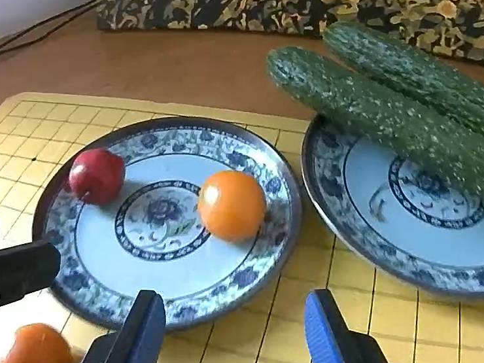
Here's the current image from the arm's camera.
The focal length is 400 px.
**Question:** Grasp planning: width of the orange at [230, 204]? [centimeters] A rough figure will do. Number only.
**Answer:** 3

